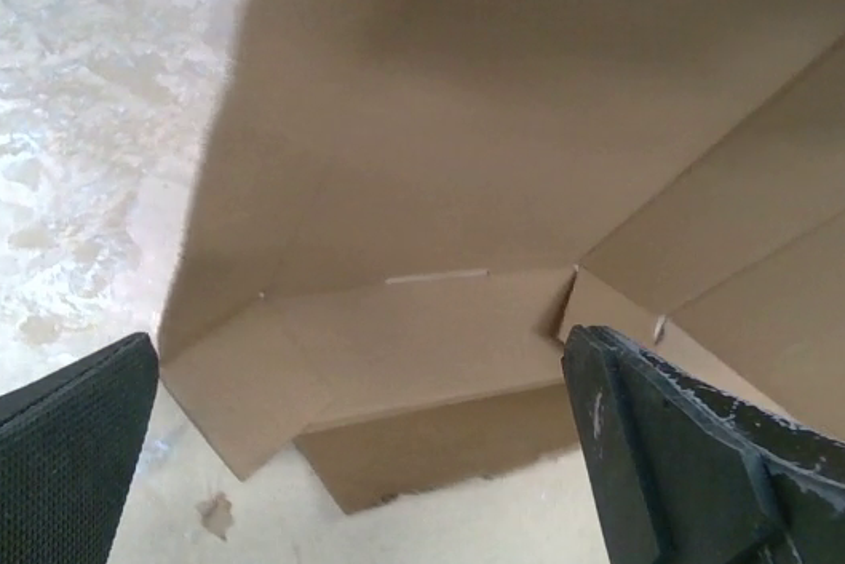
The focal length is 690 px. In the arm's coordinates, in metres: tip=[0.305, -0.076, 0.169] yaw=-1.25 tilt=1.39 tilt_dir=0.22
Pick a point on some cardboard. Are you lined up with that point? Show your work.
Cardboard: at (654, 72)
Where the gripper would land if lowered straight down: (193, 462)
Offset right in the picture ≈ 0.098 m
Offset up in the picture ≈ 0.110 m
Picture right, in the arm's axes = (cos(yaw), sin(yaw)) = (cos(-1.25), sin(-1.25)) = (0.315, -0.949)
Picture up, in the arm's axes = (-sin(yaw), cos(yaw)) = (0.949, 0.315)
Move = offset right · picture right + offset up · picture up = 0.098 · (0.315, -0.949) + 0.110 · (0.949, 0.315) = (0.135, -0.058) m
New position = tip + move = (0.305, -0.076) + (0.135, -0.058) = (0.440, -0.134) m
Length of the move = √(0.135² + (-0.058)²) = 0.147 m
Lined up (within 0.02 m)? 0.147 ≥ 0.02, so no
